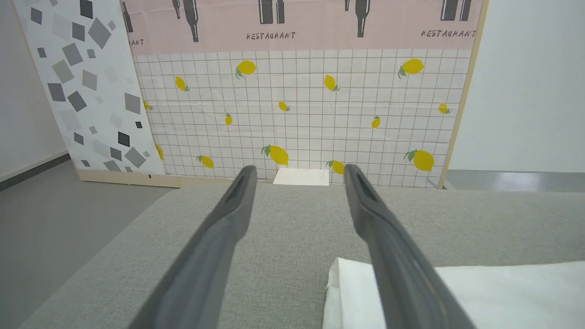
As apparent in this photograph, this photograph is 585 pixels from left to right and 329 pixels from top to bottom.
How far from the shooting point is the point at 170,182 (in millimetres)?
1155

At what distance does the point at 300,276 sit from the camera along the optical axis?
262 mm

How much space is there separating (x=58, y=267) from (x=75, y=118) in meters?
0.70

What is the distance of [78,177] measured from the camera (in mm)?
1321

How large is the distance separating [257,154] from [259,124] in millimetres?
137

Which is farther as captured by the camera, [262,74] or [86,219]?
[86,219]

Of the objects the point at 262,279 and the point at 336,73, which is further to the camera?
the point at 336,73

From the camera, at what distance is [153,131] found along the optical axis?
1.04 meters

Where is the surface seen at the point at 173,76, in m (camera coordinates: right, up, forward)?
(-0.477, 0.327, 0.911)

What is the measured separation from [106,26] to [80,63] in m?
0.23

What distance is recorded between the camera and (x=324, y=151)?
37.85 inches

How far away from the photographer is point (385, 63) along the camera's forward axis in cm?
79.2

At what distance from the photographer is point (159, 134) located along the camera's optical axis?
1.04 metres

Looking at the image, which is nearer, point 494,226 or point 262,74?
point 494,226

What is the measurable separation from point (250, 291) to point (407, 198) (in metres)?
0.31

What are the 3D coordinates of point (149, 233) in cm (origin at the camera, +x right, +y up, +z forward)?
(-22.4, -12.3, 35.1)

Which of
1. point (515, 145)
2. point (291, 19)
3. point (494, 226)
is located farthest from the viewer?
point (515, 145)

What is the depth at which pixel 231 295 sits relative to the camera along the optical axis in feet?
0.81

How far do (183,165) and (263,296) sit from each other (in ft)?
3.25

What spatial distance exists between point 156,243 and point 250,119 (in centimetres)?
68.4

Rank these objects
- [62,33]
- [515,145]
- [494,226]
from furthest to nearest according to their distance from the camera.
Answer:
[515,145] → [62,33] → [494,226]

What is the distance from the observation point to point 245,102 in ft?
3.02

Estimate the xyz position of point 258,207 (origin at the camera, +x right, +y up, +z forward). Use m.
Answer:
(-0.056, -0.091, 0.397)
